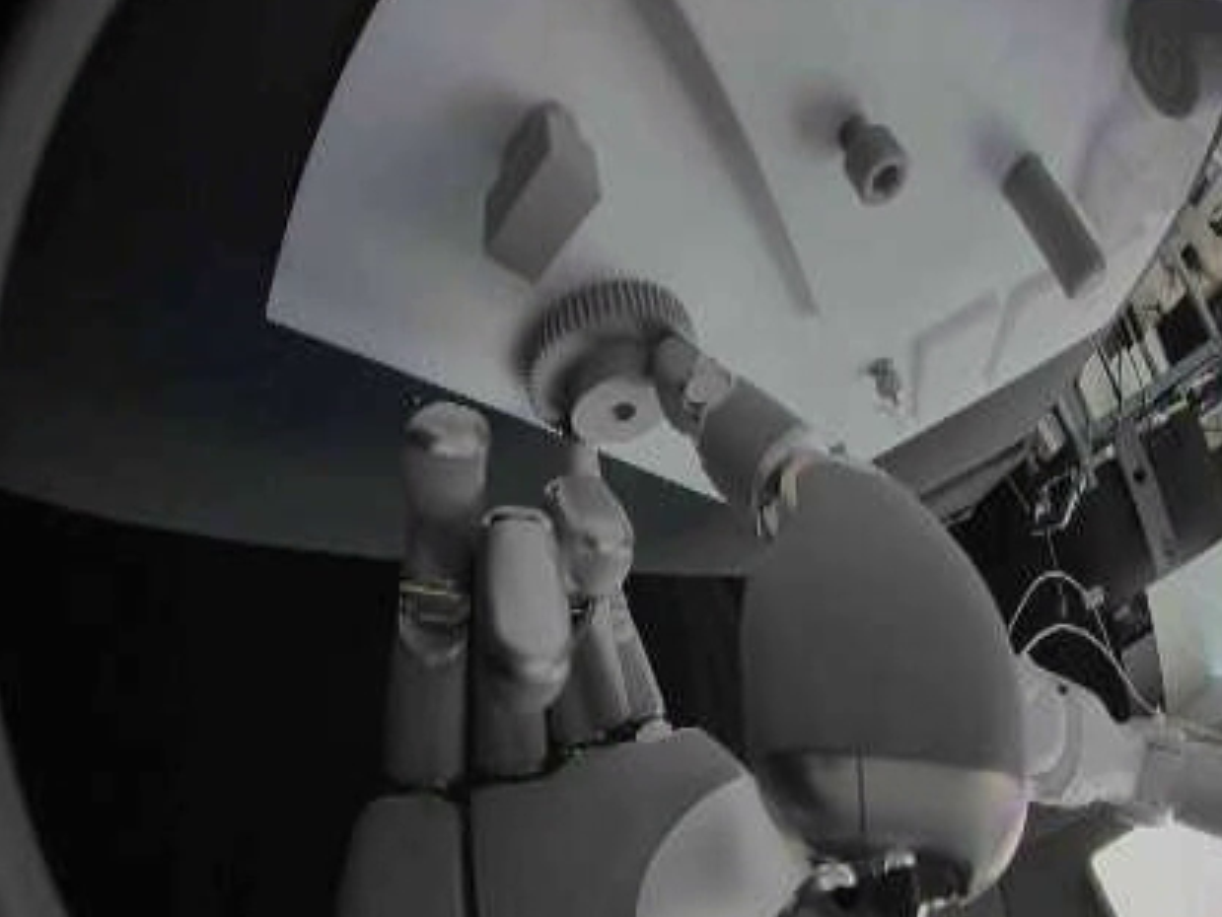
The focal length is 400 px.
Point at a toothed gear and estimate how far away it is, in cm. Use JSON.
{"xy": [596, 315], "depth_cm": 10.6}
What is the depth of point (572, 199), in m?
0.060
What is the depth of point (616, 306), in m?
0.107
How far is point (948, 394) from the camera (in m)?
0.253
